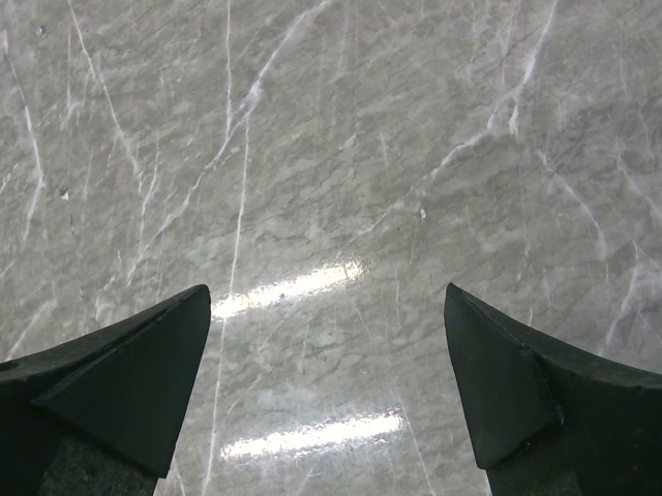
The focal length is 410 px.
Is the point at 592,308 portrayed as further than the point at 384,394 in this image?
No

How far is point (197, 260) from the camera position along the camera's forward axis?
14.18 inches

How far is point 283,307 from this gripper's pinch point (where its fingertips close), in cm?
18.8

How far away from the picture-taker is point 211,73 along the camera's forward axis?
0.376 metres

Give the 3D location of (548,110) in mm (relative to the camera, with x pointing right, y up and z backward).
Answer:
(148, 96, -284)

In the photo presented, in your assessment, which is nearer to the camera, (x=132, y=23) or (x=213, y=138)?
(x=213, y=138)

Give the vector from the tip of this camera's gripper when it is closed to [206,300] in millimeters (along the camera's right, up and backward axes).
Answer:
(-43, -1, 1)

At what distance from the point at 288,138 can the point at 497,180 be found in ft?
0.561

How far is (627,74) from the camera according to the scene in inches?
10.68

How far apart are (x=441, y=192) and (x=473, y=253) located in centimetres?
5.0

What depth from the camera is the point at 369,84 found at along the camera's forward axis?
327mm

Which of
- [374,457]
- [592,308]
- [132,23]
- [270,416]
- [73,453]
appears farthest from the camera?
[132,23]

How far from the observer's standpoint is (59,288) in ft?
1.336

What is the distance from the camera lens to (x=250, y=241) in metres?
0.345

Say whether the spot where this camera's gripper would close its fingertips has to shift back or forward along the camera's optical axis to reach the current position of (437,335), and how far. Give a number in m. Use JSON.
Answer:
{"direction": "forward", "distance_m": 0.143}

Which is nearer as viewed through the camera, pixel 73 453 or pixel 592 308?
pixel 73 453

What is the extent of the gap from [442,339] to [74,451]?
0.820ft

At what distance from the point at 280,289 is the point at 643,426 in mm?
295

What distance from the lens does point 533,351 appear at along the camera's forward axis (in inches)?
3.35

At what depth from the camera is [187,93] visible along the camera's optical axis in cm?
38.2

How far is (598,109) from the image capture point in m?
0.275

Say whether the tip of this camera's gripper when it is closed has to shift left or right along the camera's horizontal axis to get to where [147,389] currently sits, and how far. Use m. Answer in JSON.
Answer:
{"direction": "left", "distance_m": 0.043}

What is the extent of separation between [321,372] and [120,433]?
0.770ft

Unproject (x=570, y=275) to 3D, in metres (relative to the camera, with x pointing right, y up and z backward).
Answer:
(0.154, -0.020, -0.270)

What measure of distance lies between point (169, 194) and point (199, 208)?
0.037 meters

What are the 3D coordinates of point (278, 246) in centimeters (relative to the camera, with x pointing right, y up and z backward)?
(-5.0, 0.0, -33.7)

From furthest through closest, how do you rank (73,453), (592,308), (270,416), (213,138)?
(213,138) > (270,416) > (592,308) > (73,453)
